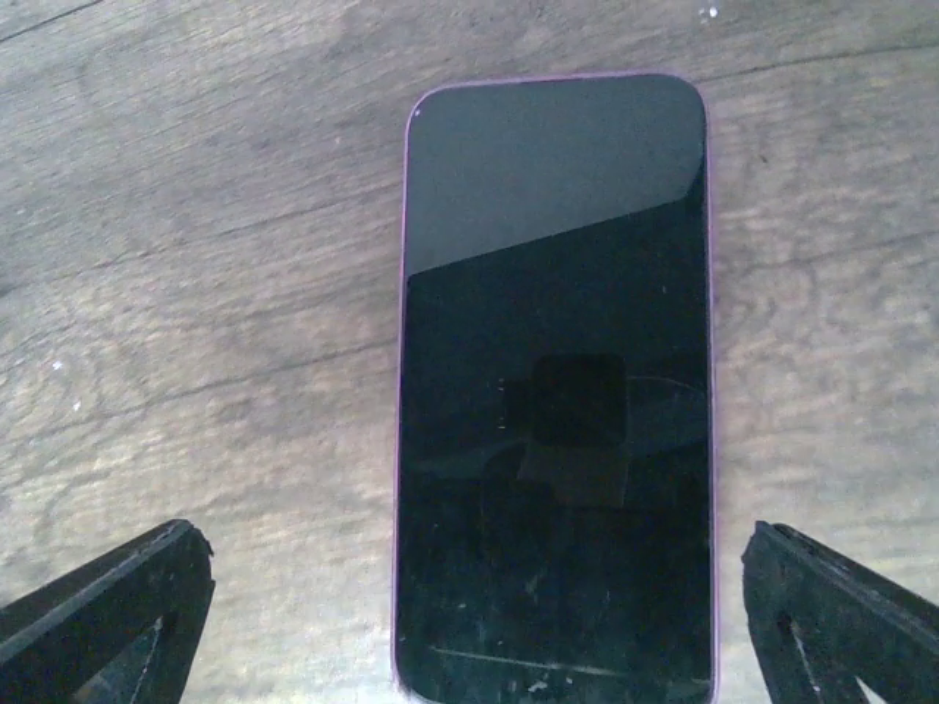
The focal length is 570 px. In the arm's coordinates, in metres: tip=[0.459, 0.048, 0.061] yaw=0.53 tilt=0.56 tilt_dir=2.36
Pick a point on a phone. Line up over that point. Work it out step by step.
Phone: pixel (555, 502)
Where the gripper would land: (503, 514)
Gap right in the image ≈ 0.012 m
Gap up in the image ≈ 0.003 m
Image right, in the arm's axes = (cos(yaw), sin(yaw)) = (cos(0.53), sin(0.53)) = (0.863, 0.506)
Image up, in the arm's axes = (-sin(yaw), cos(yaw)) = (-0.506, 0.863)
Move = gap right × image right + gap up × image up = 0.012 × (0.863, 0.506) + 0.003 × (-0.506, 0.863) = (0.009, 0.009) m
New position = tip + move = (0.459, 0.048) + (0.009, 0.009) = (0.468, 0.057) m
Distance to move = √(0.009² + 0.009²) = 0.013 m
Lined up before moving (within 0.02 m)? 0.013 < 0.02, so yes
